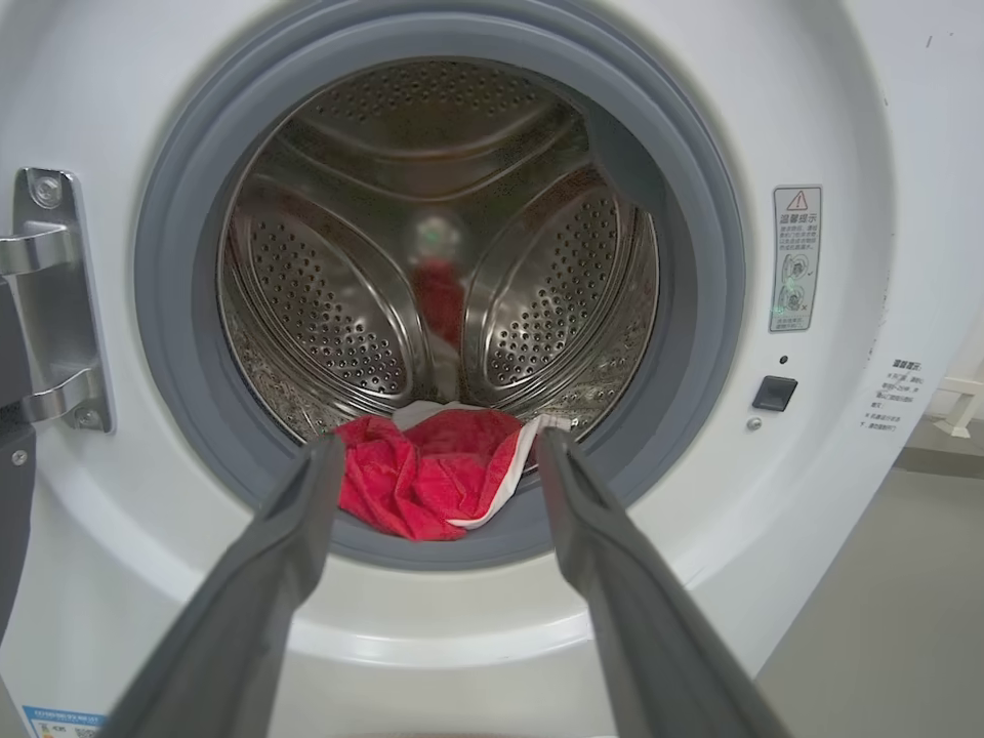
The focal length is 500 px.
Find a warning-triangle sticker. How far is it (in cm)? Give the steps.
Location: (795, 255)
Opposite edges: (792, 331), (799, 187)
Size in pixels = √((799 - 792)² + (331 - 187)²) = 144 px
Actual size ≈ 8.1 cm
Depth = focal length · actual size / size in pixels = 500 · 8.1 / 144 = 28.1 cm
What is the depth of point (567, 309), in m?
0.630
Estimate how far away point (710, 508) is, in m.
0.347
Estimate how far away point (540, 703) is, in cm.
40.8
